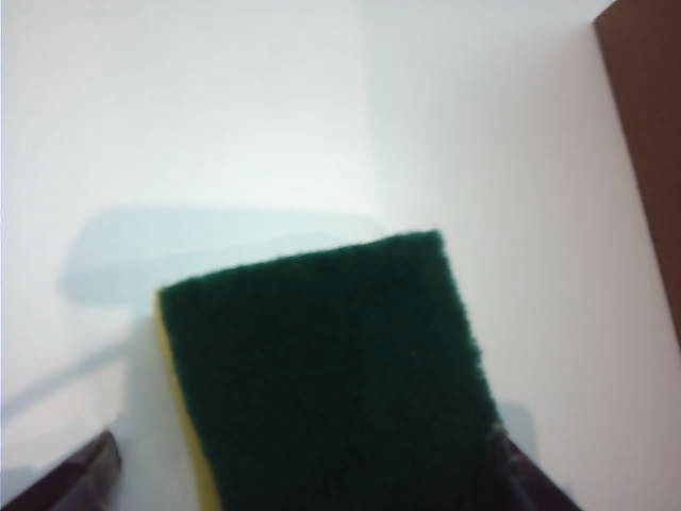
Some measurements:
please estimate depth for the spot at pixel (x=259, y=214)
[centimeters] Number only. 13.7
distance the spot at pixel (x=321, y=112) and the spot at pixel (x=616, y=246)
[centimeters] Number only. 12.9
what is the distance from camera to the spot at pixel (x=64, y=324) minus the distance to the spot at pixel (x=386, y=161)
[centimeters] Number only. -5.0
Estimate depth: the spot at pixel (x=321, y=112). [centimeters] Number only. 15.6
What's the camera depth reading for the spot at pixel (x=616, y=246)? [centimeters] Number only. 19.4
